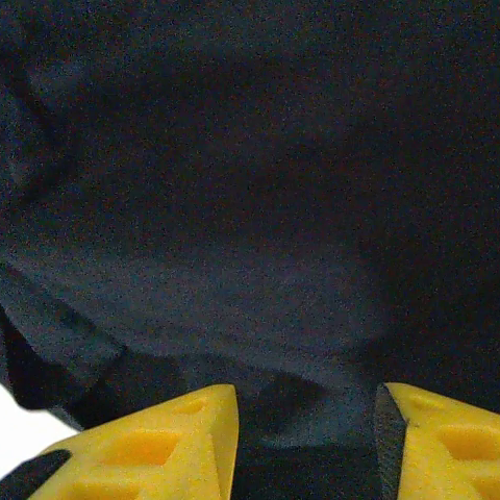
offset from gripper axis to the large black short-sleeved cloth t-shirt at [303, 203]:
Left by 0.001 m; up by 0.027 m.
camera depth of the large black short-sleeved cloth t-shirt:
0.136 m.
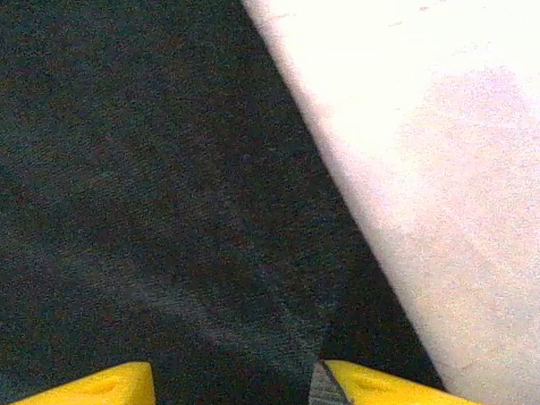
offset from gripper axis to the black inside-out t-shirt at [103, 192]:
Left by 0.034 m; up by 0.027 m.
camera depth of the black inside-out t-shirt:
0.116 m.
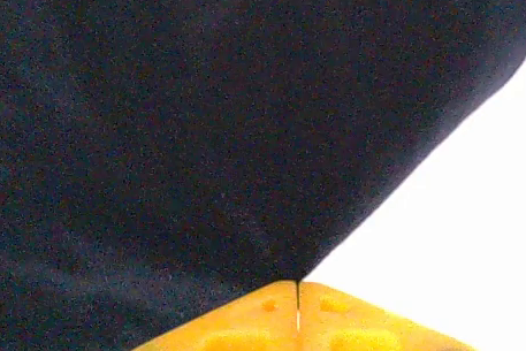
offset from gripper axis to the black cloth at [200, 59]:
Left by 0.026 m; up by 0.038 m.
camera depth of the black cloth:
0.121 m.
